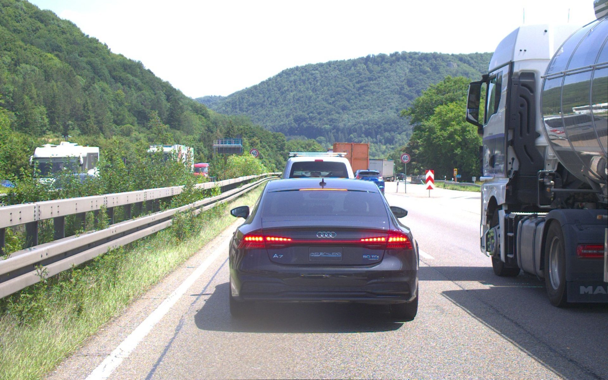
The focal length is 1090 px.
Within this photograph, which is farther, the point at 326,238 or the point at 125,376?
the point at 326,238

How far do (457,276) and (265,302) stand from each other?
666 cm

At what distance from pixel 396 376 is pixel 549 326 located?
317 centimetres

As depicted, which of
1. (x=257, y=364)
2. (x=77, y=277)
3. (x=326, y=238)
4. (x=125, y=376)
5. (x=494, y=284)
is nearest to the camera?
(x=125, y=376)

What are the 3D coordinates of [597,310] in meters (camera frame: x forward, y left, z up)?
(11.10, -3.02, -1.27)

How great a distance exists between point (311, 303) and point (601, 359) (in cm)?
253

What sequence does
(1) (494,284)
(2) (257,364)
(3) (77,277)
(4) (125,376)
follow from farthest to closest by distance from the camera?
(1) (494,284) > (3) (77,277) > (2) (257,364) > (4) (125,376)

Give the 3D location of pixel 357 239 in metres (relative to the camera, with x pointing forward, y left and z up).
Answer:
(9.71, -0.50, -0.47)

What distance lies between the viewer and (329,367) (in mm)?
8445

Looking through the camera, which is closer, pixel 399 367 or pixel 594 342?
pixel 399 367

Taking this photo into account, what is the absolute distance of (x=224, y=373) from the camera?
321 inches

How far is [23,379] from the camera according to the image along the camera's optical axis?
728cm

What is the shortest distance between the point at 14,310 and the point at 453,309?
503 centimetres

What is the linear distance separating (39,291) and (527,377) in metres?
4.76

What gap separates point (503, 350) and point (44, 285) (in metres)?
4.22

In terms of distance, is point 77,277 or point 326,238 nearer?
point 326,238

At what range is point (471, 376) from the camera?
8094 mm

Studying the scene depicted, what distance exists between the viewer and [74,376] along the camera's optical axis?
317 inches

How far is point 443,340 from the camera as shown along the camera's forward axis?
32.3 feet

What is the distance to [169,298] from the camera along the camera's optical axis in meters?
12.8

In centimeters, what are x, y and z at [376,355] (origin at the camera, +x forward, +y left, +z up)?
(892, -62, -138)

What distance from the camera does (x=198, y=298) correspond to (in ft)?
42.5

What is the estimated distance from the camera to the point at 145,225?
16377 millimetres
